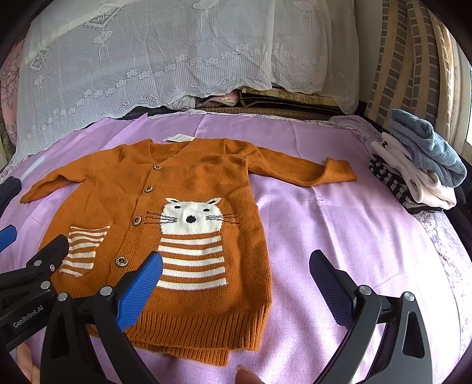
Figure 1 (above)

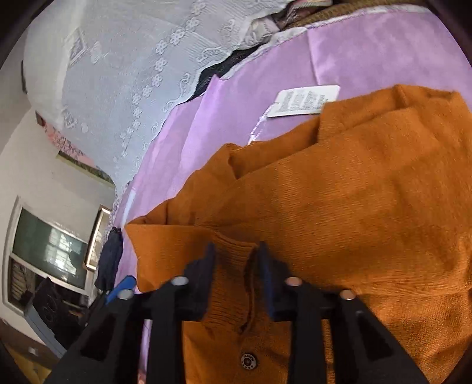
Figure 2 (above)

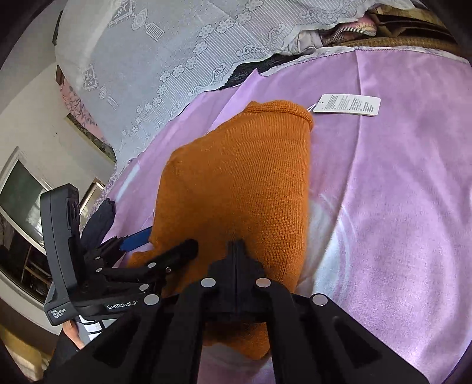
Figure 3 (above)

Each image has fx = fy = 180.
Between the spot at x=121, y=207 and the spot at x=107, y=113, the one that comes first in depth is the spot at x=121, y=207.
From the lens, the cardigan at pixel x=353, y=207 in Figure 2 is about 7.7cm away.
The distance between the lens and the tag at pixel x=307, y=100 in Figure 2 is 15.6cm.
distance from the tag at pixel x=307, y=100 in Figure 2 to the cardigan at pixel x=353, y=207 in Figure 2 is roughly 13.3cm
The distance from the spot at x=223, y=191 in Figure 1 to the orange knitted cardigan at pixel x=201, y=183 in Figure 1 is 3.5cm.
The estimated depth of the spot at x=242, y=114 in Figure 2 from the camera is 24.1cm.
